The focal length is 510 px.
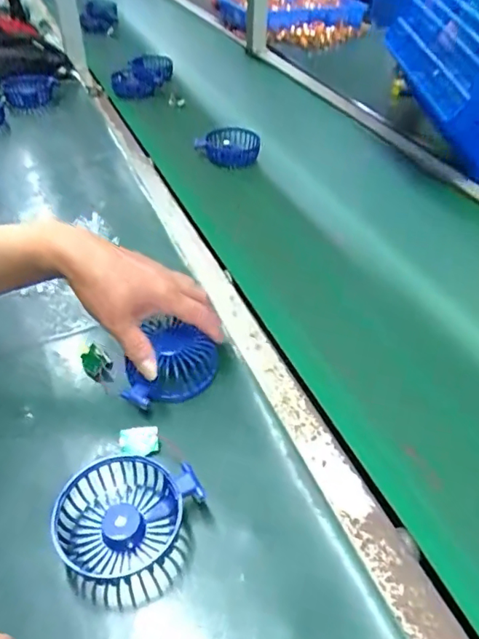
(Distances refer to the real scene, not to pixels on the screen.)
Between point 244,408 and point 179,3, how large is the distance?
1.763 meters

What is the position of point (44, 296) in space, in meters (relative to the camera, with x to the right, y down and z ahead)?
(-0.215, -0.025, 0.566)

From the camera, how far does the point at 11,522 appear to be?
39.9cm

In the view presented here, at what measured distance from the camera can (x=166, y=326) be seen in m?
0.494

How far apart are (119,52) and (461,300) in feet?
3.367

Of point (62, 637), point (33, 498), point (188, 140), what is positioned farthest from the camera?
point (188, 140)

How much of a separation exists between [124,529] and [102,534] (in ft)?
0.059

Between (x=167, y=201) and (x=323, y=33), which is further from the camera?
(x=323, y=33)

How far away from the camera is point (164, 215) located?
0.682 meters

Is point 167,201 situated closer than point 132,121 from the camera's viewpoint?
Yes

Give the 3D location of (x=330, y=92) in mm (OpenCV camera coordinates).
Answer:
(186, -464, 1051)

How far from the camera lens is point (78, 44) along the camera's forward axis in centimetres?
114.0

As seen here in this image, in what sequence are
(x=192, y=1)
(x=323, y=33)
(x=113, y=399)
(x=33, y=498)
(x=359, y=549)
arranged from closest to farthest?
(x=359, y=549), (x=33, y=498), (x=113, y=399), (x=323, y=33), (x=192, y=1)

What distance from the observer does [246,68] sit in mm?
1302

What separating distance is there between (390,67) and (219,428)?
2.558 feet

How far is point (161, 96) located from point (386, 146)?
0.446m

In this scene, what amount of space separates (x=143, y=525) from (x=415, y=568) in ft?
0.658

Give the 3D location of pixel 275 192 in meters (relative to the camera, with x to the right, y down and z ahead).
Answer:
(0.053, -0.189, 0.761)

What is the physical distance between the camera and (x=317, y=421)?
0.457 metres

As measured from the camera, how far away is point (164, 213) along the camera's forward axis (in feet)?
2.251

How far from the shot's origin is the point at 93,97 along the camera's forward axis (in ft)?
3.234

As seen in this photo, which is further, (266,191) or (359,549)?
(266,191)

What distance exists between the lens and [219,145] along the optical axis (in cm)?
81.0
